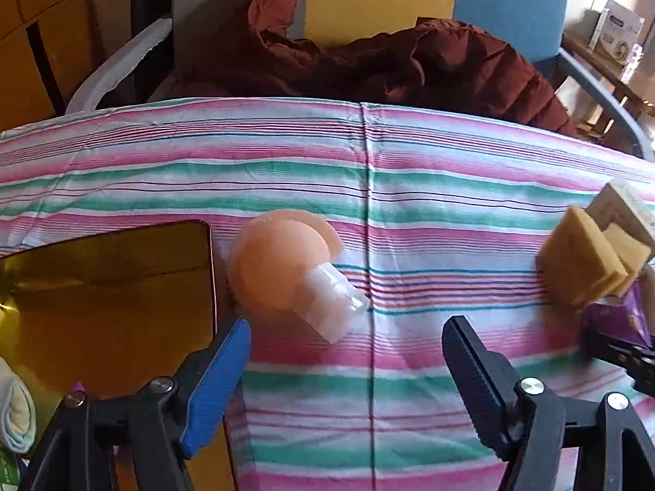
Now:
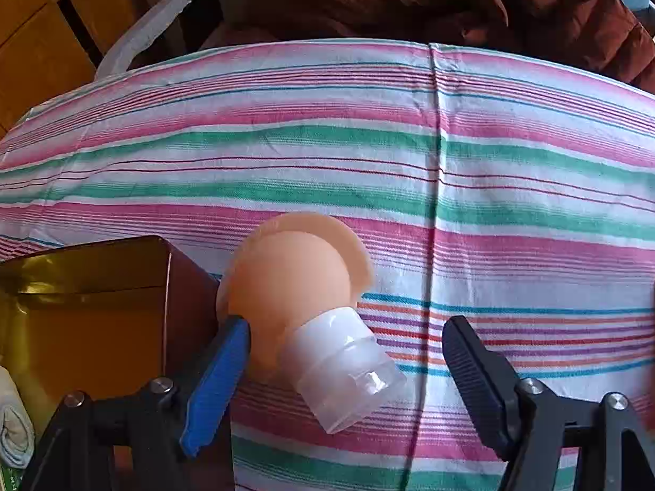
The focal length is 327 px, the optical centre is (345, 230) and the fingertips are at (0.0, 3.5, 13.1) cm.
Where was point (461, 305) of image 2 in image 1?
[390, 270]
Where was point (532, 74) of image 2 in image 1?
[438, 123]
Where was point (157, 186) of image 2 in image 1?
[158, 201]
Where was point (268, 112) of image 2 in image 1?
[245, 151]
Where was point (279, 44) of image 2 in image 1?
[246, 99]
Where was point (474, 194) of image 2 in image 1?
[393, 204]
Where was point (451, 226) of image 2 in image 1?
[378, 223]
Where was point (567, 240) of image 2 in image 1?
[461, 229]
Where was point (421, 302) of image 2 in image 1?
[363, 268]
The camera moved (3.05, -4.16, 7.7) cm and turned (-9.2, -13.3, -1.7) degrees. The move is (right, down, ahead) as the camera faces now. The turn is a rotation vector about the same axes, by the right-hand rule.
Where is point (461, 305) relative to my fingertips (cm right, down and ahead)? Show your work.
Same point in image 1: (390, 270)
Lens distortion: small
With the camera's turn undone = (390, 270) rotated by (9.2, 13.3, 1.7) degrees = (470, 220)
Disparity in y = 220 − 305 = -85 px
Pixels from centre = 220 − 230 = -10 px
Depth = (focal length × move down − pixels from centre × move ahead) / disparity = (327 × (-4.16) − (-10) × 7.7) / (-85) = (-1360.32 − (-77)) / (-85) = -1283.32 / (-85) = 15.1 cm
Right of the camera ≈ 5.7 cm
Down from the camera ≈ 3.7 cm
Offset = (right, down, depth) − fingertips = (5.7, 3.7, 15.1) − (0.0, 3.5, 13.1) = (5.7, 0.2, 2.0) cm
Between the fingers? no
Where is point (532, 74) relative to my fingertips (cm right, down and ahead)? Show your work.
Same point in image 1: (438, 123)
Lens distortion: too large to triangulate
Depth by eye ≈ 21.7 cm
Right of the camera ≈ 15.7 cm
Down from the camera ≈ -13.1 cm
Offset = (right, down, depth) − fingertips = (15.7, -13.1, 21.7) − (0.0, 3.5, 13.1) = (15.7, -16.6, 8.6) cm
Between the fingers? no
